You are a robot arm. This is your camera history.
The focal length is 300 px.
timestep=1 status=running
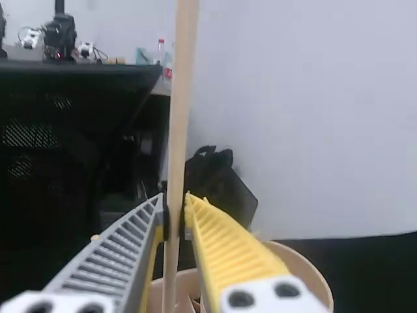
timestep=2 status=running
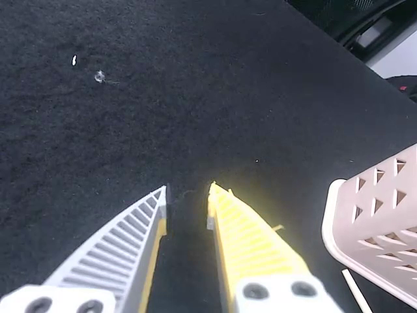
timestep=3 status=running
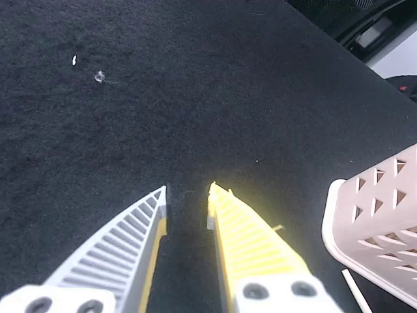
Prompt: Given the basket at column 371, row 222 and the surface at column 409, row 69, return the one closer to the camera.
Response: the basket at column 371, row 222

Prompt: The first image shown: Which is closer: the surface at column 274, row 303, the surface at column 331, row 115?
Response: the surface at column 274, row 303

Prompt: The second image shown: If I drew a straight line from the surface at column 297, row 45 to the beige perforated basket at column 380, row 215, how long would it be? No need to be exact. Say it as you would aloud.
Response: twenty centimetres

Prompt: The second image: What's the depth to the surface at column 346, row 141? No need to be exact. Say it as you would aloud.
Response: twenty-eight centimetres

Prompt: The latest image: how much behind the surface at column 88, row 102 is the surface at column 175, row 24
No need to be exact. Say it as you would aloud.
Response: six centimetres

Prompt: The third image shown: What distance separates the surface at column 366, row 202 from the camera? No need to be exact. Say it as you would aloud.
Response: twenty centimetres

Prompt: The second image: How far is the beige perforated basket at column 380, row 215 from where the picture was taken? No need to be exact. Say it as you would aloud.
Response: nineteen centimetres

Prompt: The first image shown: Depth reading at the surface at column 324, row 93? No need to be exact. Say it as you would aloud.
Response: sixty-three centimetres

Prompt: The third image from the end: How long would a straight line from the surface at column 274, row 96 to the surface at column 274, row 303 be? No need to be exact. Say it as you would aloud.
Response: seventy-two centimetres

